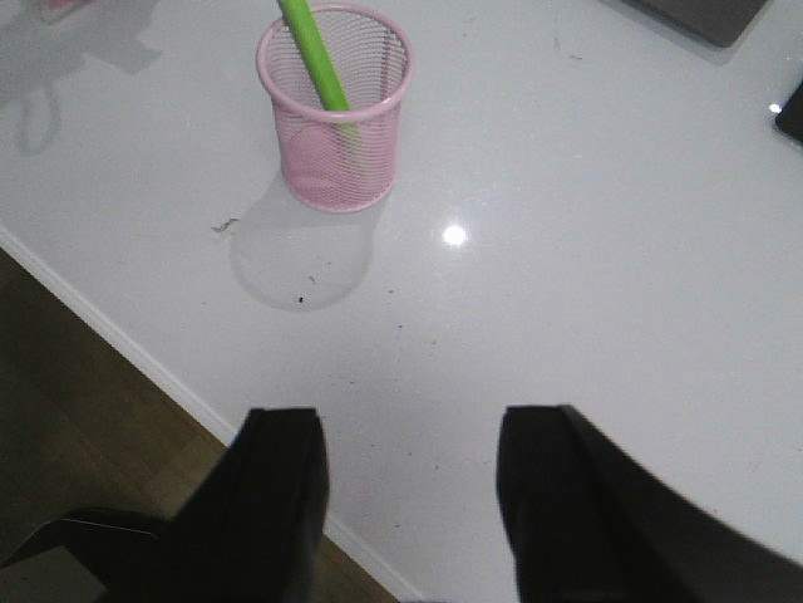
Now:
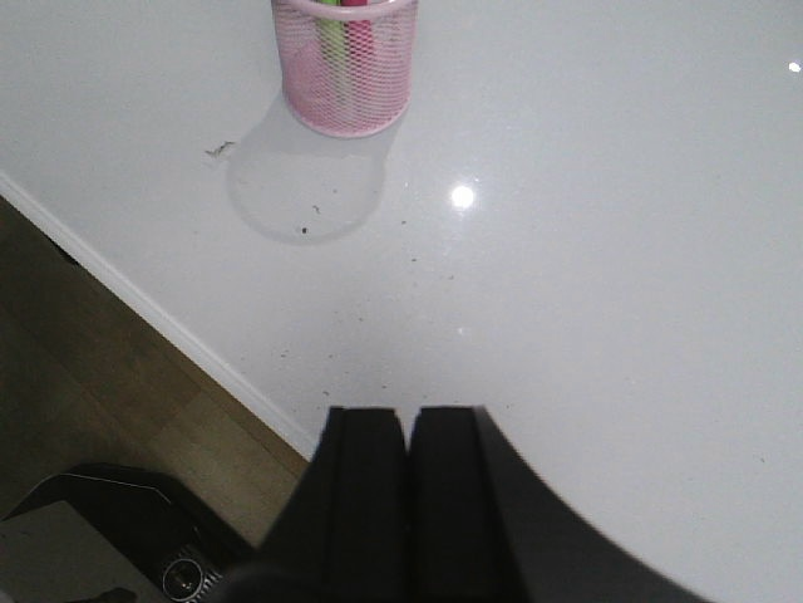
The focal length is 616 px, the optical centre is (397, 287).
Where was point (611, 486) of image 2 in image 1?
hidden
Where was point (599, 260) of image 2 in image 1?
[568, 325]
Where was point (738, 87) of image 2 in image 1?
[694, 163]
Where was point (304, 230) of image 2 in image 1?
[300, 299]
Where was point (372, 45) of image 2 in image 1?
[360, 140]
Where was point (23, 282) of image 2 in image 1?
[24, 327]
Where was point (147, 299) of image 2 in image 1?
[156, 365]
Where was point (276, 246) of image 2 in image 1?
[275, 315]
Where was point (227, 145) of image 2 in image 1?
[232, 221]
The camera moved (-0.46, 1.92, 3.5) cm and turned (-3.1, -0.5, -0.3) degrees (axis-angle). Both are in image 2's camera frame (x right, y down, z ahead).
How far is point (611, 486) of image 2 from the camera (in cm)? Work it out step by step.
In image 1: hidden, so can't triangulate
Depth ≈ 31.0 cm
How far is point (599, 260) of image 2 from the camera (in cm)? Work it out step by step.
In image 1: (568, 325)
Lens distortion: small
With the camera's turn undone = (568, 325) rotated by (3.1, 0.5, 0.3) degrees = (573, 293)
Parallax in y = 293 - 260 = 33 px
Pixels from centre = 293 - 287 = 6 px
Depth = (focal length × move down - pixels from centre × move ahead) / parallax = (616 × 1.92 - 6 × 3.5) / 33 = (1182.72 - 21) / 33 = 1161.72 / 33 = 35.2 cm
